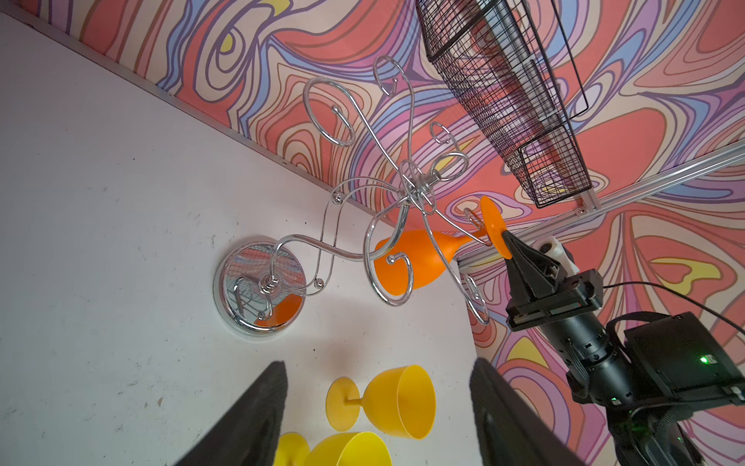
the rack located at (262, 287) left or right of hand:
left
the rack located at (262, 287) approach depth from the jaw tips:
27.7 centimeters
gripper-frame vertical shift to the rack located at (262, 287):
down: 18.0 centimeters
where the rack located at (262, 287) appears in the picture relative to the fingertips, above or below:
above
